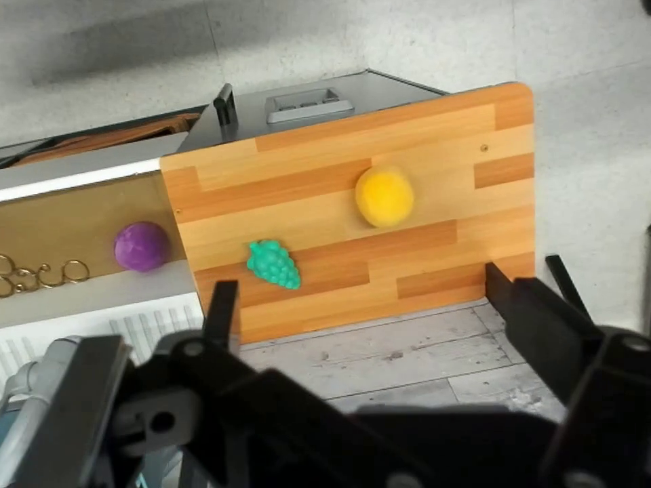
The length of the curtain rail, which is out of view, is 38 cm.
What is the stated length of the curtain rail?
The stated length of the curtain rail is 38 cm.
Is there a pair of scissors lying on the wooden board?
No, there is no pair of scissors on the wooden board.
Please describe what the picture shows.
The picture shows a downward view past a dark gripper of a wooden-patterned surface holding a yellow ball and a green object shaped like a bunch of grapes, with a purple round object and some brass-coloured rings to the left.
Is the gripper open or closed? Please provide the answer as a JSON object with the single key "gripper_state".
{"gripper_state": "open"}
Where along the depth axis is the spot at pixel [630, 93], counting from the camera, in cm?
112.8
